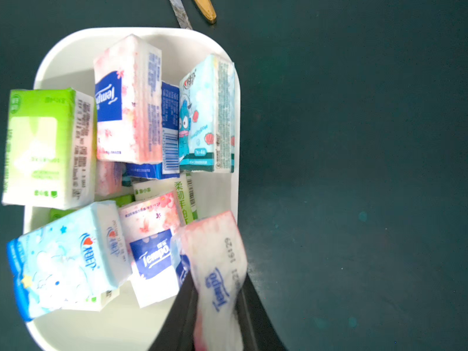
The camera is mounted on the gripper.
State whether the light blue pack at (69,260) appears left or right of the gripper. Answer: left
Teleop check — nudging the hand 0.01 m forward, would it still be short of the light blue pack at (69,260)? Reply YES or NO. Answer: YES
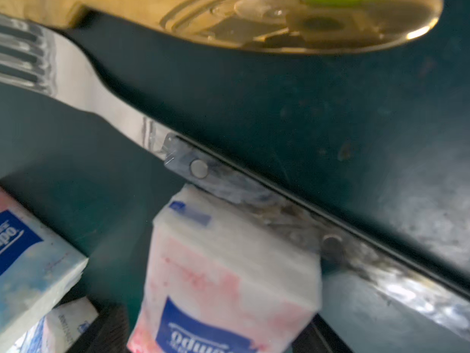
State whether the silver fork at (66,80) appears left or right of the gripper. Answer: left
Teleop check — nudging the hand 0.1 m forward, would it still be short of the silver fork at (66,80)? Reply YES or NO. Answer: NO
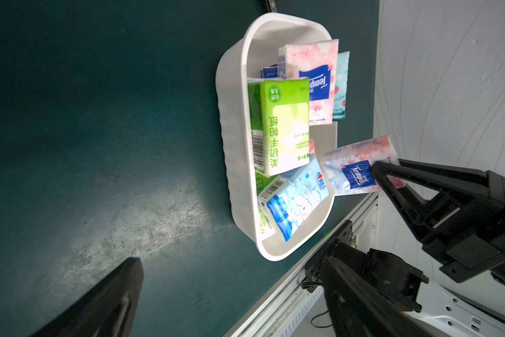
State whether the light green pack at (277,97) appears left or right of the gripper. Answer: right
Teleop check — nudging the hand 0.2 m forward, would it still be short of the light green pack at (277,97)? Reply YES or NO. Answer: NO
